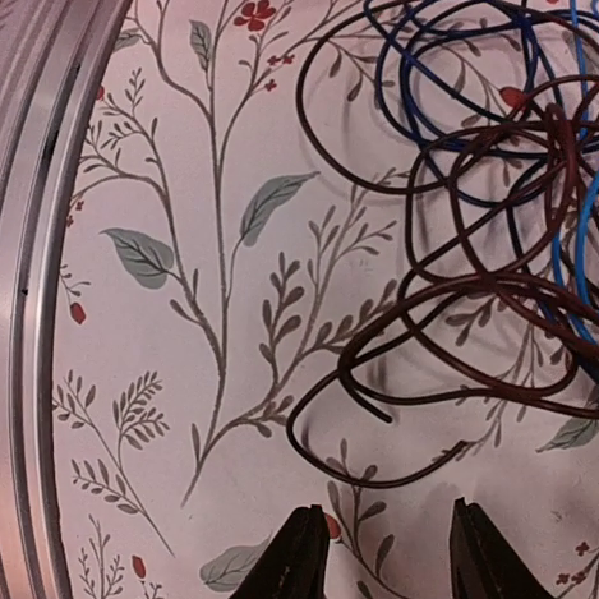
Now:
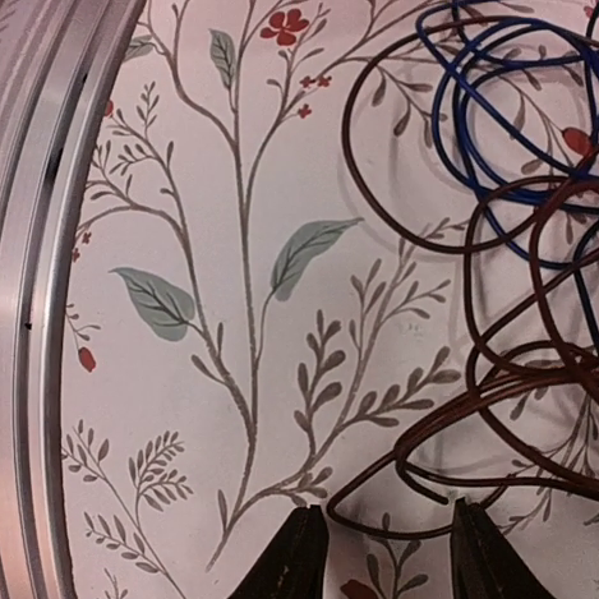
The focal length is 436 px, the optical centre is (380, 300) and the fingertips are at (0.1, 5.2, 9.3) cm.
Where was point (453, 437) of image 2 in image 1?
[400, 361]
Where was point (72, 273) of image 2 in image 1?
[66, 238]
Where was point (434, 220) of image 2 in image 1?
[382, 170]
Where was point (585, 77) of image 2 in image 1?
[522, 43]
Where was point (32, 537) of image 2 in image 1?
[24, 499]
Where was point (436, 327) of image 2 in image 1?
[384, 262]
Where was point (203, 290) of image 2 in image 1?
[181, 242]
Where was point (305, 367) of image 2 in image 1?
[269, 303]
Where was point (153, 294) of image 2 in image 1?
[138, 249]
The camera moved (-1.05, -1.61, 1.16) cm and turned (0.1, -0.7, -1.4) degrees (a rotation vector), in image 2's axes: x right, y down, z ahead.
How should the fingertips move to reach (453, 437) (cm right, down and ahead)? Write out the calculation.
In image 1: (400, 361)
Lens distortion: small
Corrected for the turn = (400, 361) rotated by (-0.1, 0.7, 1.4) degrees = (404, 362)
Parallax in y = 362 - 437 = -75 px
Pixels from centre = 362 - 300 = 62 px
Depth = (focal length * move down - pixels from centre * move ahead) / parallax = (436 * (-1.61) - 62 * 1.16) / (-75) = (-701.96 - 71.92) / (-75) = -773.88 / (-75) = 10.3 cm
Right of the camera ~ 1.8 cm
Down from the camera ~ 3.4 cm
Offset = (right, down, depth) - fingertips = (1.8, 3.4, 10.3) - (0.1, 5.2, 9.3) = (1.7, -1.8, 1.0) cm
Is that point where the fingertips would close? no
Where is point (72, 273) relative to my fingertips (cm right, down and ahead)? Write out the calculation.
In image 1: (66, 238)
Lens distortion: too large to triangulate
Estimated depth ~ 11.6 cm
Right of the camera ~ -9.9 cm
Down from the camera ~ -0.9 cm
Offset = (right, down, depth) - fingertips = (-9.9, -0.9, 11.6) - (0.1, 5.2, 9.3) = (-10.0, -6.1, 2.3) cm
Is that point where the fingertips would close? no
